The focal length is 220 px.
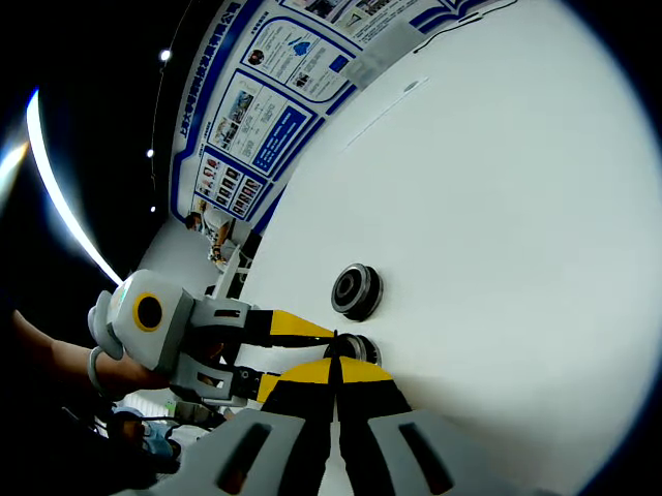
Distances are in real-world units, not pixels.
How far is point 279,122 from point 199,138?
1259 mm

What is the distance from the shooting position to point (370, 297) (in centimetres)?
15.3

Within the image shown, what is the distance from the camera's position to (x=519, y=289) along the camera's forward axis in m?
0.077

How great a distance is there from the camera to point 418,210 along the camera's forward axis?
169 millimetres

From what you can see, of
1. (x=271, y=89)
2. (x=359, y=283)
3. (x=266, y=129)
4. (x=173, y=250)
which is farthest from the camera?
(x=173, y=250)

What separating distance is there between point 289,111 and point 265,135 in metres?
0.455

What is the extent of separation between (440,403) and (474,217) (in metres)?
0.112

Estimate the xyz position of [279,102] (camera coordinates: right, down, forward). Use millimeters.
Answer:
(-575, -1593, 1829)

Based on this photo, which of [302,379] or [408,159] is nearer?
[302,379]

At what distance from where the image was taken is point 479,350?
0.082m

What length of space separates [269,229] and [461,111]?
688 millimetres

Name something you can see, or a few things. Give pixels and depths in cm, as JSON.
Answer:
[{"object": "wheel", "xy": [359, 347], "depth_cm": 12.5}]

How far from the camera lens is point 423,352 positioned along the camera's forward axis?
0.108 metres

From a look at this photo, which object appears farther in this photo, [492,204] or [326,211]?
[326,211]

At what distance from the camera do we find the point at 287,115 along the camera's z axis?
1955 mm

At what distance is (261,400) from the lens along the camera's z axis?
112 millimetres

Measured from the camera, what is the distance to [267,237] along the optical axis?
72.1 centimetres

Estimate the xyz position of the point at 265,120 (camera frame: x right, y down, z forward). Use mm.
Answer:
(-776, -1506, 2018)
